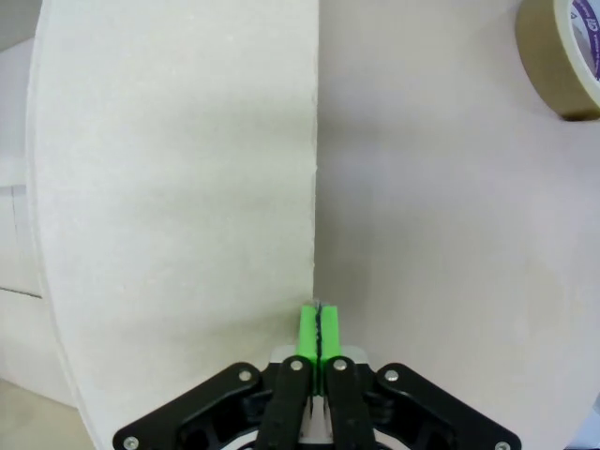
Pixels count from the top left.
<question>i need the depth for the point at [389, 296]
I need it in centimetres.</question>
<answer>Roughly 21.9 centimetres</answer>
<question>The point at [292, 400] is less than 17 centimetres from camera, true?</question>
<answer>Yes</answer>
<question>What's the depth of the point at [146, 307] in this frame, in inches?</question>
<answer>Roughly 5.1 inches</answer>
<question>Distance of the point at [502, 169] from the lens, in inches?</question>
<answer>Roughly 7.8 inches</answer>
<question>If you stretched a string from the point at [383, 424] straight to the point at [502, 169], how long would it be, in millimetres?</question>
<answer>Roughly 187 millimetres</answer>
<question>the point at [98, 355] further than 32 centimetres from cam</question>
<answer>No</answer>
